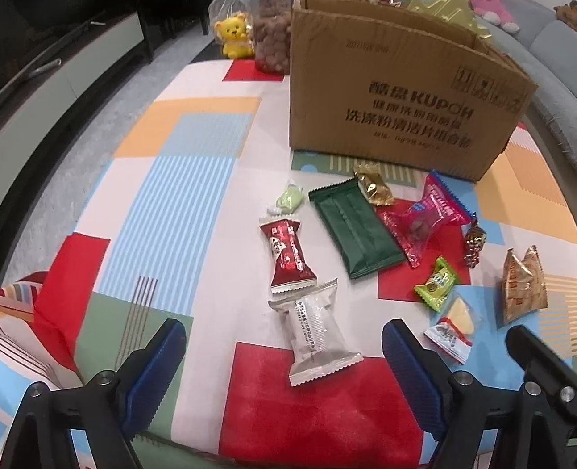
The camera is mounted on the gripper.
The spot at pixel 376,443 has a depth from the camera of 14.9 cm.
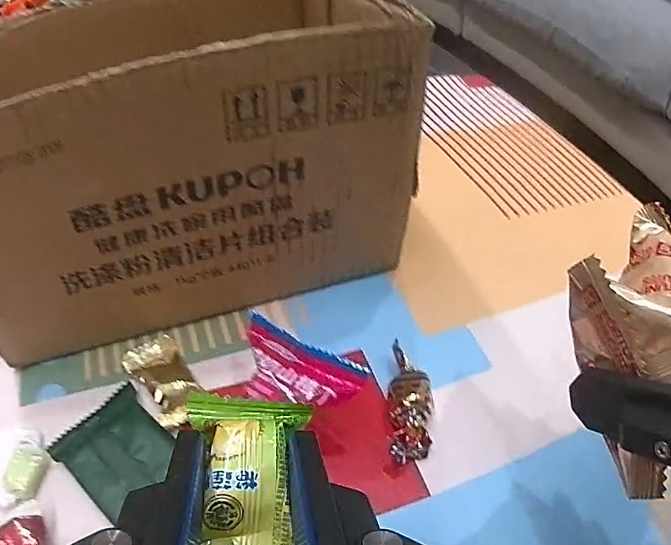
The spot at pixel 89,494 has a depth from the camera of 19.3 cm.
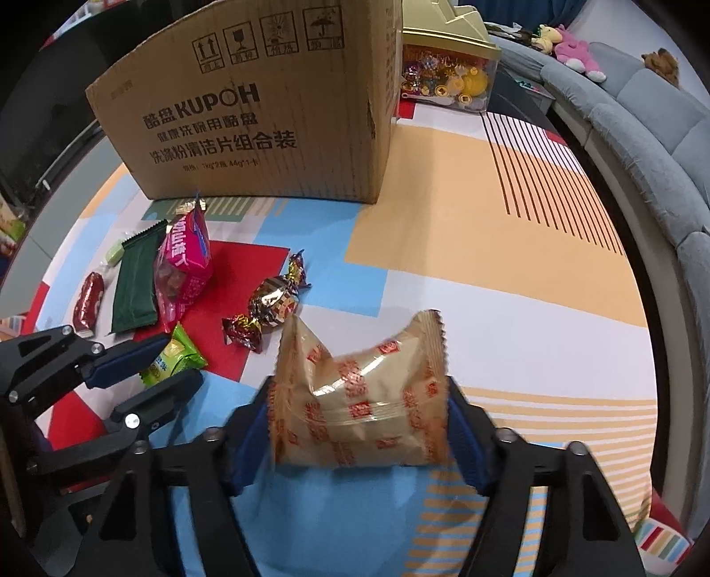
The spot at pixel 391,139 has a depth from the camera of 22.1 cm.
